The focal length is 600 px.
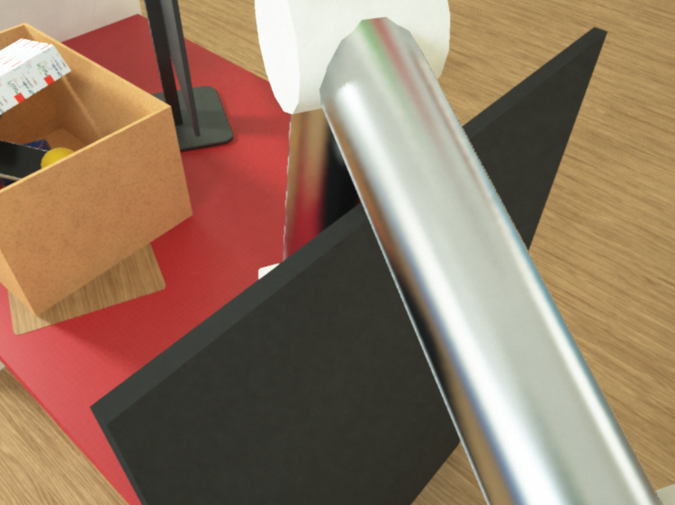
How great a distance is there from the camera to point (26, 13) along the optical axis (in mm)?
1394

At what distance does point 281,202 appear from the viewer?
109.6 cm

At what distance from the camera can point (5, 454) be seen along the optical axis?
1.67 meters

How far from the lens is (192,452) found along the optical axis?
1.700ft

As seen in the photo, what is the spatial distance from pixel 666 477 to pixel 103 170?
5.421 feet

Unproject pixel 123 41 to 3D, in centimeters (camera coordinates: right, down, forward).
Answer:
(-52.8, -52.1, 150.0)

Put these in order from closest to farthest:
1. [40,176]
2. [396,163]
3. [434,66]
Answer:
[396,163]
[434,66]
[40,176]

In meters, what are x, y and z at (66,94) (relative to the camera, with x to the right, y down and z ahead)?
(-0.503, -0.293, 1.127)

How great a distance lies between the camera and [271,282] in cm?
49.8

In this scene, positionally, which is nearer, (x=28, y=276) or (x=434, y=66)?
(x=434, y=66)

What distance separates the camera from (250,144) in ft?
3.99

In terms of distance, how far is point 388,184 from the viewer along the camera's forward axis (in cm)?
37.0

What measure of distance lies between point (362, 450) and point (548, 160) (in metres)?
0.54

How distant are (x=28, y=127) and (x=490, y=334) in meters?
1.13

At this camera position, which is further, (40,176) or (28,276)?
(28,276)

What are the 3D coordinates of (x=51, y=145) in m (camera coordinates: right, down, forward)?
(-0.561, -0.211, 1.193)

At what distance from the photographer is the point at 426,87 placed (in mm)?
392

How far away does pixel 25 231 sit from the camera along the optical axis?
2.686ft

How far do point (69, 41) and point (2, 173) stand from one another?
0.66m

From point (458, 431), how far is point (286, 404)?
31.3 centimetres

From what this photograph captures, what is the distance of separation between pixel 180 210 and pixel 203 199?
7.1 centimetres

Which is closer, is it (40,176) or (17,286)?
(40,176)

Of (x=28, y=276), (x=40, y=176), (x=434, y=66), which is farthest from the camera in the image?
(x=28, y=276)
